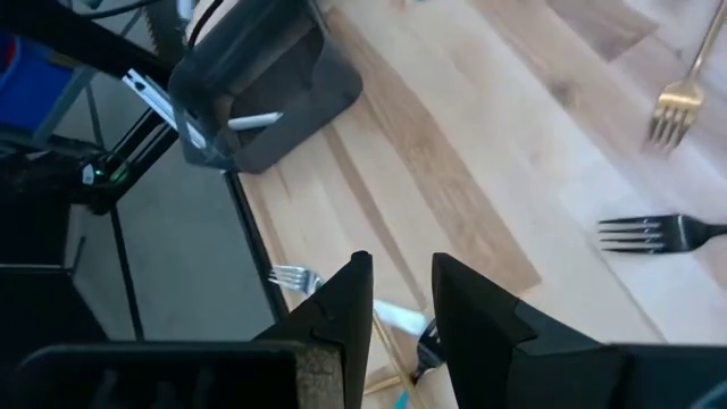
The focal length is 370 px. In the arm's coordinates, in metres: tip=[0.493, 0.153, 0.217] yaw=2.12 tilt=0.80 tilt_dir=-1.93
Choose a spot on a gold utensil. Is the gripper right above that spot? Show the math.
Gold utensil: at (679, 101)
Spot straight below the gripper: (530, 287)
Error right in the image ≈ 0.109 m
Error up in the image ≈ 0.125 m
Image right, in the arm's axes = (cos(yaw), sin(yaw)) = (cos(2.12), sin(2.12)) = (-0.522, 0.853)
Image up, in the arm's axes = (-sin(yaw), cos(yaw)) = (-0.853, -0.522)
Move = error right × image right + error up × image up = 0.109 × (-0.522, 0.853) + 0.125 × (-0.853, -0.522) = (-0.164, 0.028) m
Goal = tip + move = (0.493, 0.153) + (-0.164, 0.028) = (0.329, 0.181) m
Length of the move = √((-0.164)² + 0.028²) = 0.166 m
Lined up (within 0.02 m)? 0.166 ≥ 0.02, so no
